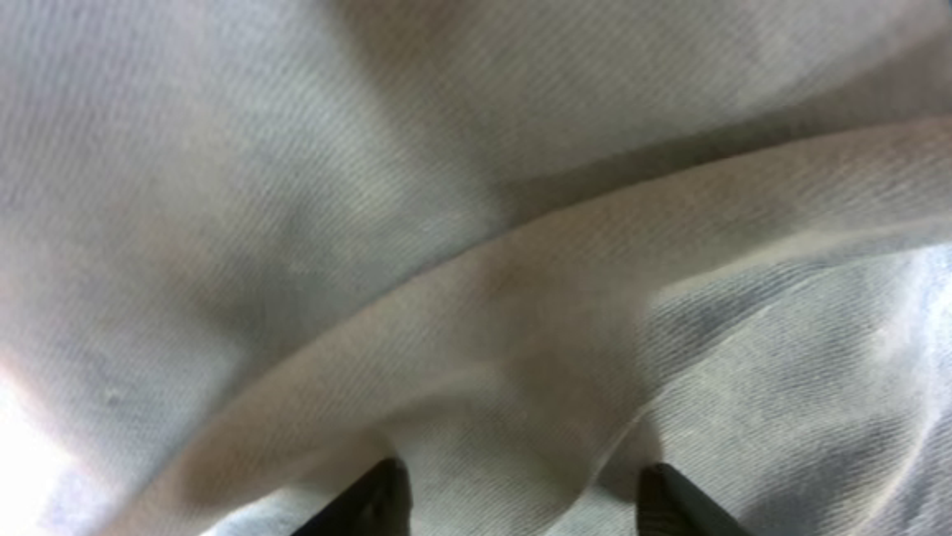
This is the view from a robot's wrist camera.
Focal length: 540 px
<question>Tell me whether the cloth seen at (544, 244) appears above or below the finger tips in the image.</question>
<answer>Above.</answer>
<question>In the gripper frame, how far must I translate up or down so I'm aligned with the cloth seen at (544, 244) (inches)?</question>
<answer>Up by 1.8 inches.</answer>
